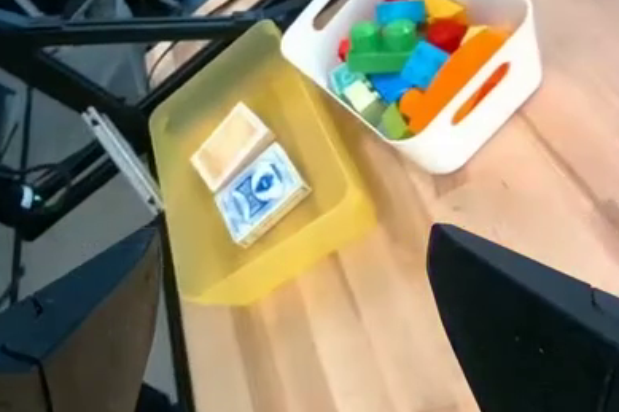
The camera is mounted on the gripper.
Give the lateral move that would center the gripper on the white tub at (474, 93). Measure in inches. Just the number. Positive means left.
-5.6

how far from the yellow tray at (331, 225) are the gripper tips right now
Measure in inches. Just the number.
12.3

After a 4.3 in push forward along its pointing axis, is the end effector still shy of the white tub at (474, 93)? True or false?
True

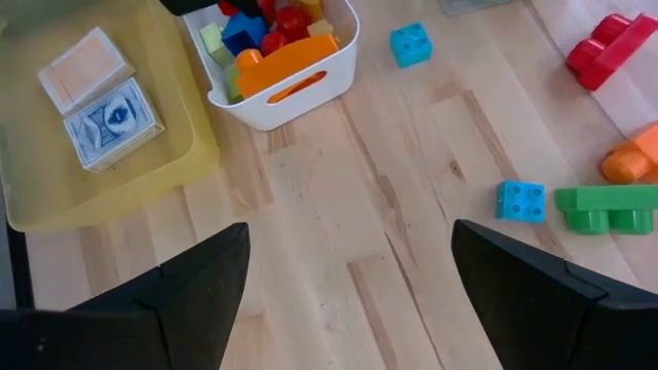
Give the lateral move that would center the gripper on the pink-red block at (607, 51). Measure in inches. Just the number. Positive means left.
-9.0

how far from the green block at (607, 206) are the gripper tips right now
Measure in inches. Just the number.
10.1

After a 15 in push forward along its pointing axis, is the end effector still shy of the orange block at (632, 159)? True or false?
False

